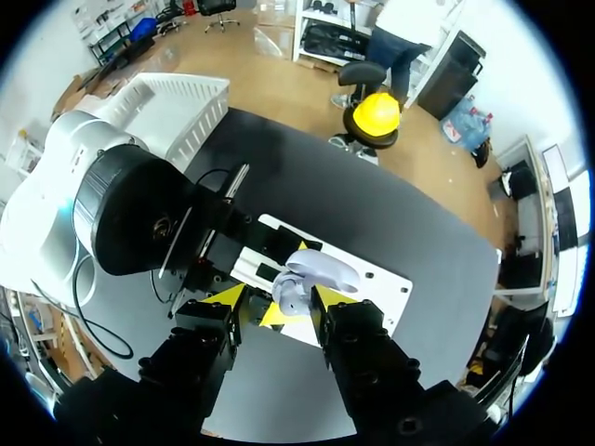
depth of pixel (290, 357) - 26cm
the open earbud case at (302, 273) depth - 11cm
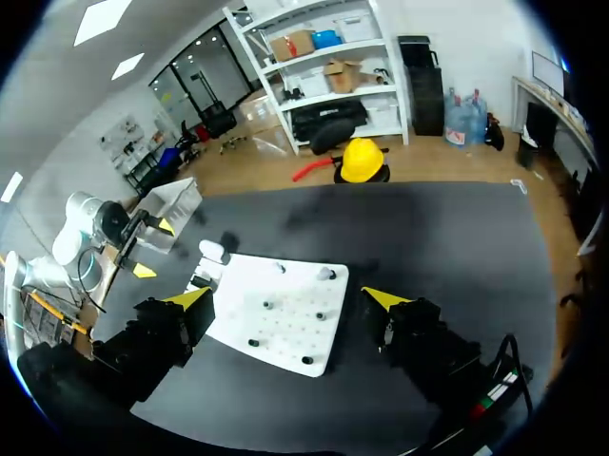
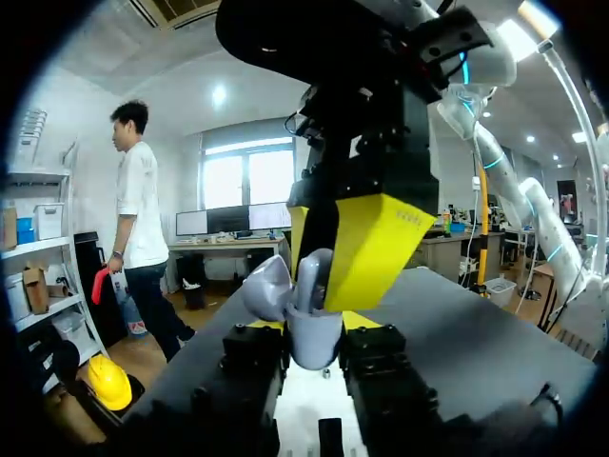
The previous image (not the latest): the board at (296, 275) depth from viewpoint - 29cm
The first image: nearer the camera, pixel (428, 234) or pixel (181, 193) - Pixel (181, 193)
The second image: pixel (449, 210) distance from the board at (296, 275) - 28cm
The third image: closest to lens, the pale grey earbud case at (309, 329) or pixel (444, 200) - The pale grey earbud case at (309, 329)
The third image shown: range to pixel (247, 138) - 277cm
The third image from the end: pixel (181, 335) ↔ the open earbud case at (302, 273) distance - 7cm
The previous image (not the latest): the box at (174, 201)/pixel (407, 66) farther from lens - Pixel (407, 66)
